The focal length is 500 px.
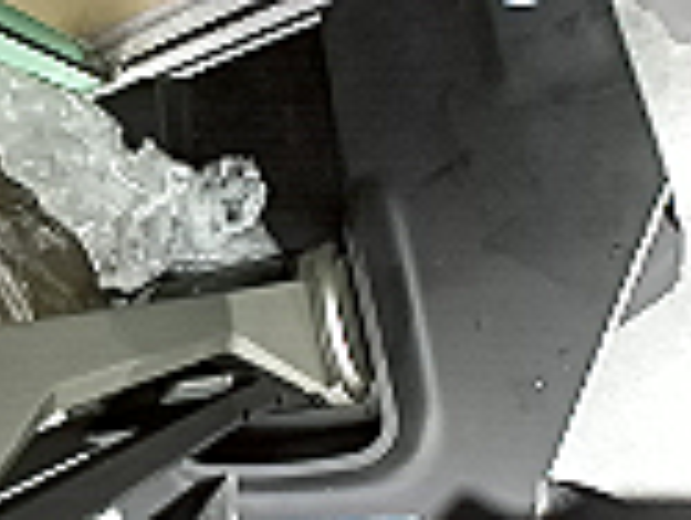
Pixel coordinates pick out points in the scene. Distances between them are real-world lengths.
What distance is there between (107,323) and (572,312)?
1.051ft

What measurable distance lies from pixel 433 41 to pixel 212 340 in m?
0.313

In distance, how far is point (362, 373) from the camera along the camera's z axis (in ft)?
1.229

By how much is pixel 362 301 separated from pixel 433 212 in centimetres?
9.4

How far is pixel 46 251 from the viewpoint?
32.2 centimetres

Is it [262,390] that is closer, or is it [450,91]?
[262,390]

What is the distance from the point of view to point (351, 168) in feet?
1.428

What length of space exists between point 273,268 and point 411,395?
148 mm

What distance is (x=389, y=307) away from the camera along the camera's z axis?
1.350 ft

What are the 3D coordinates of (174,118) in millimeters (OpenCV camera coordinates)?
(-185, -152, 528)

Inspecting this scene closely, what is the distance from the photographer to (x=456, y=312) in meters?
0.399

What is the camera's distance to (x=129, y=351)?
0.204m

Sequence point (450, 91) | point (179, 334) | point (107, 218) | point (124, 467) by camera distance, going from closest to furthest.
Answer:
point (124, 467) < point (179, 334) < point (107, 218) < point (450, 91)

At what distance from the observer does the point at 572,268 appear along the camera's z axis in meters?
0.380

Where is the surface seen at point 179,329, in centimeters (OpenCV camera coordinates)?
(-7.9, 3.3, 23.5)

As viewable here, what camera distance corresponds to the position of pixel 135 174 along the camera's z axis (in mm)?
366

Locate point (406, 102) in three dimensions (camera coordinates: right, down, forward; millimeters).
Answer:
(51, -134, 425)

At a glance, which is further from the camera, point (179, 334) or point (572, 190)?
point (572, 190)

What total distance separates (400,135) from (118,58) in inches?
23.98

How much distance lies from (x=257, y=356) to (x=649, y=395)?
1.779 ft

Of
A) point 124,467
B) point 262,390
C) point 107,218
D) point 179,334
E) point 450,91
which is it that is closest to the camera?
point 124,467

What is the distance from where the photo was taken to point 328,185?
0.451 meters

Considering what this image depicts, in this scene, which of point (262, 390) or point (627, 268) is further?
point (627, 268)
